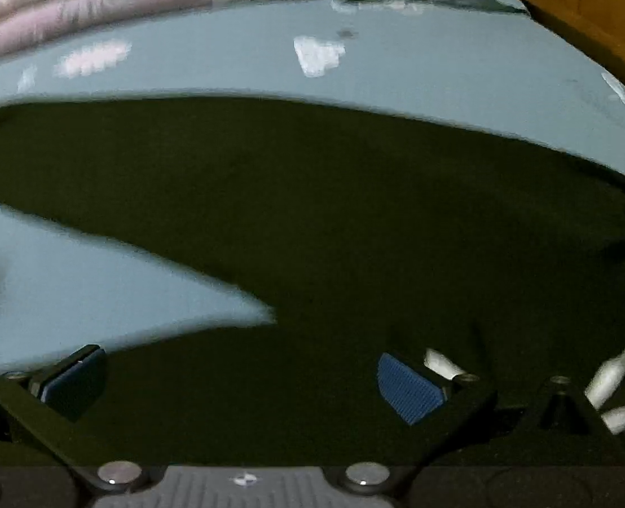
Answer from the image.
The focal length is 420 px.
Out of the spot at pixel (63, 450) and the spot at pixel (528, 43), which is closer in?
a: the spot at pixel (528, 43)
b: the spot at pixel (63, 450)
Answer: b
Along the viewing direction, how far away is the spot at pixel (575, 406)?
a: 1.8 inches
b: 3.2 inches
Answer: b
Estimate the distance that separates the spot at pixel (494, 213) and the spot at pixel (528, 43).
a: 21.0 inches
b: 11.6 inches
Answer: a
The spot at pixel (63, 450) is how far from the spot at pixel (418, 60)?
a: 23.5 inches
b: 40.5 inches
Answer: a
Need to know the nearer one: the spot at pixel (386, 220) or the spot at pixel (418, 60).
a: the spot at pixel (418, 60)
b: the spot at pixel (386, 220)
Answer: b
